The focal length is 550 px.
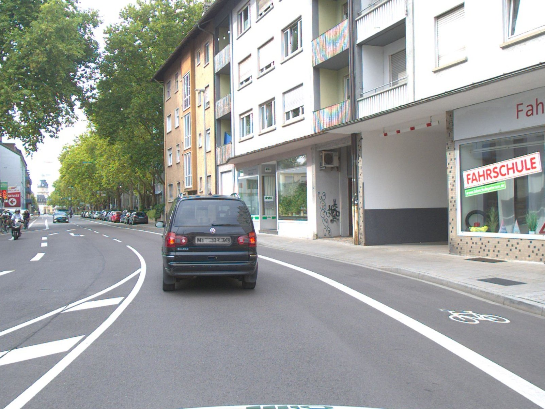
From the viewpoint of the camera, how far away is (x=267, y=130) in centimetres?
2785

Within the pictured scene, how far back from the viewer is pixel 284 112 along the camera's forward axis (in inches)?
1011

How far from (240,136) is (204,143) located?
706 cm

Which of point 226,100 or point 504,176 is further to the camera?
point 226,100

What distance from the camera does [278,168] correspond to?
26.2 m

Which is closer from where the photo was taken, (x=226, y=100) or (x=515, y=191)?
(x=515, y=191)

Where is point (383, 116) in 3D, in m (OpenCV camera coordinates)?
(3.21, -2.43, 15.99)

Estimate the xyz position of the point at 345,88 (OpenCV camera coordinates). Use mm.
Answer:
(3002, -4552, 22694)

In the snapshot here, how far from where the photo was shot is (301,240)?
75.4ft

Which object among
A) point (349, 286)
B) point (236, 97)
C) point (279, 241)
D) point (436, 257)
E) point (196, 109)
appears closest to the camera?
point (349, 286)

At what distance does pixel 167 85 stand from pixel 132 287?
39771 mm

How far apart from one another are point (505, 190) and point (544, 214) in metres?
1.42

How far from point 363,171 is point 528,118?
706 centimetres

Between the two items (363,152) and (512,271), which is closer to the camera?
(512,271)

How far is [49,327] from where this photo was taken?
23.2 feet

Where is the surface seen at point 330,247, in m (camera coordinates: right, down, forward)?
(2.05, 1.46, 19.53)

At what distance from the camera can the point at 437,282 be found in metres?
11.4

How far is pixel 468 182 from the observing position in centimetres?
1459

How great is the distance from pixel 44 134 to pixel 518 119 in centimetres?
5807

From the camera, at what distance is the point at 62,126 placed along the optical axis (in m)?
63.5

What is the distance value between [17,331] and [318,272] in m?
7.54

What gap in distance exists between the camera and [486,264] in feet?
41.6

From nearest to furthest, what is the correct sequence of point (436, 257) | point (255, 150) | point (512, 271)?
point (512, 271), point (436, 257), point (255, 150)
